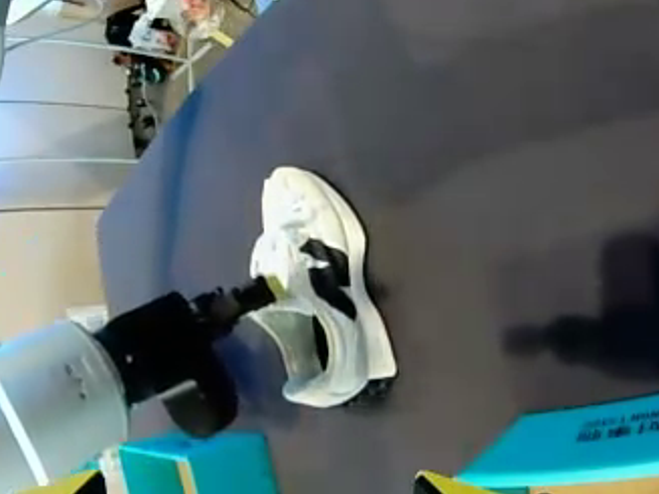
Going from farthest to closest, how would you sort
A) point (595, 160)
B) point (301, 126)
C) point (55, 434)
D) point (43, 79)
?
point (43, 79) → point (301, 126) → point (595, 160) → point (55, 434)

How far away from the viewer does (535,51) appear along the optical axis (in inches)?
13.78

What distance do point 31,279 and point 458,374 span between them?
2.24 m

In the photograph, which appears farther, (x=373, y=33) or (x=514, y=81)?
(x=373, y=33)

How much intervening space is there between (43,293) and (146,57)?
1641mm

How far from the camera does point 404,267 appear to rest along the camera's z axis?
0.46 meters

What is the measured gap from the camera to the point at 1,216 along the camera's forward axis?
70.63 inches

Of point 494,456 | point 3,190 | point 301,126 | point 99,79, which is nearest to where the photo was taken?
point 494,456

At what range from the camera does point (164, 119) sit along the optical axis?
2.48 m

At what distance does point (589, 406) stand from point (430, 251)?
0.728 ft

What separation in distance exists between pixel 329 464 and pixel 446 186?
38.5cm

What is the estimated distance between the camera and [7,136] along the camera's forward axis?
77.63 inches

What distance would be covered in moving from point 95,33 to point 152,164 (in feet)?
8.28

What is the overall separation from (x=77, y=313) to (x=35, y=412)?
1.83 metres

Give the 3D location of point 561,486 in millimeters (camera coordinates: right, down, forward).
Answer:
(230, 208, 312)

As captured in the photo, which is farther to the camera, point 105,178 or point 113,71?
point 113,71

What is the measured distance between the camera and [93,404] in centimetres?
21.2

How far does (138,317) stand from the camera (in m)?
0.28

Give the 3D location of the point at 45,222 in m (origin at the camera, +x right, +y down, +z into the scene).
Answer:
(-1.550, -0.192, 1.987)

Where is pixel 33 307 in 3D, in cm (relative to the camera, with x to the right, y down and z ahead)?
(-155.3, 27.0, 184.3)

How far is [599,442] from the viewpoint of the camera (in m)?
0.22

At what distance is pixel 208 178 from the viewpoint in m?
0.72

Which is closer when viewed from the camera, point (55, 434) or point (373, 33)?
point (55, 434)
